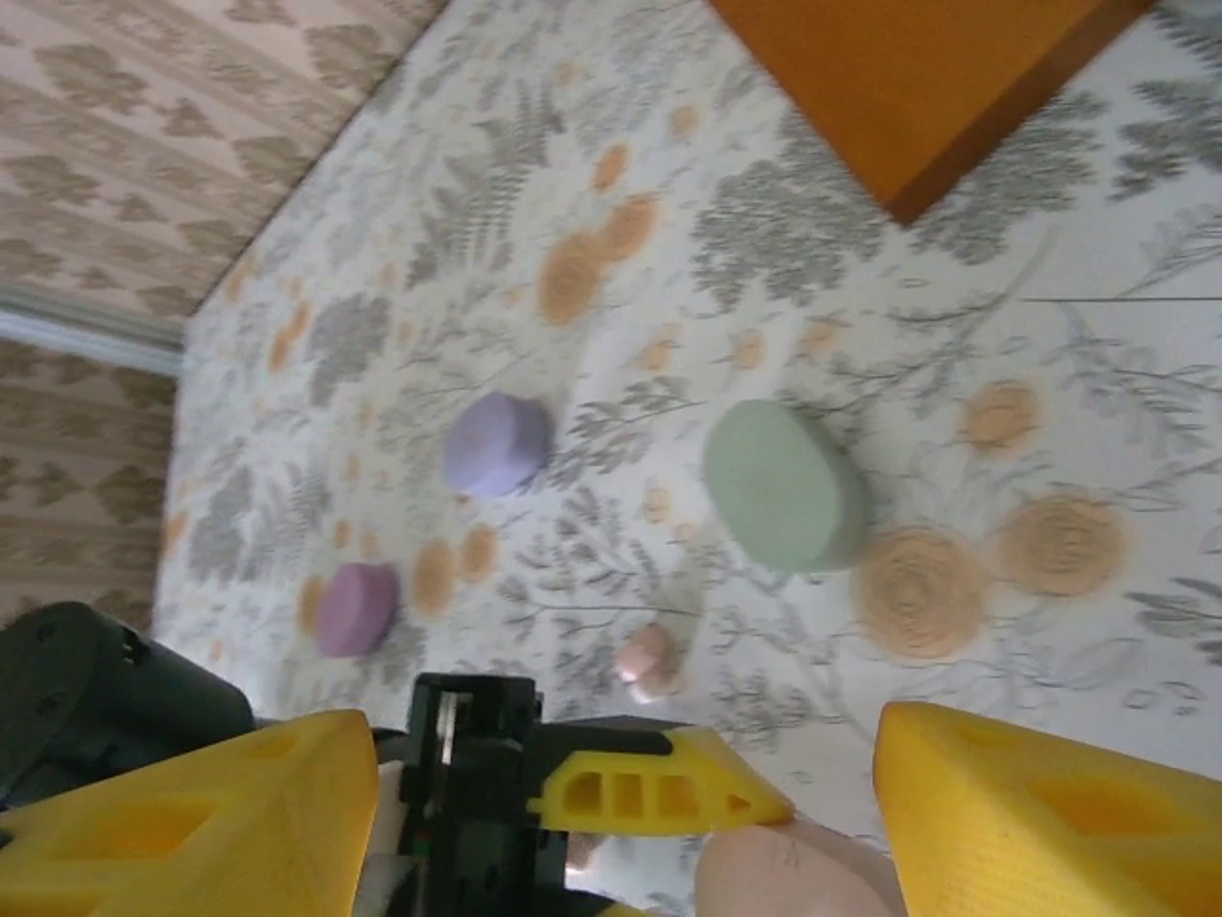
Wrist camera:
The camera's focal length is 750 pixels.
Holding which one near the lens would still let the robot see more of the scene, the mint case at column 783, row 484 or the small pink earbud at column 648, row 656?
the small pink earbud
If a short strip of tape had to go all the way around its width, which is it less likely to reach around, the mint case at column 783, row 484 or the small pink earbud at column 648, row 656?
the mint case
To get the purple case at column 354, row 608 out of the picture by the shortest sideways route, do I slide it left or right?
left
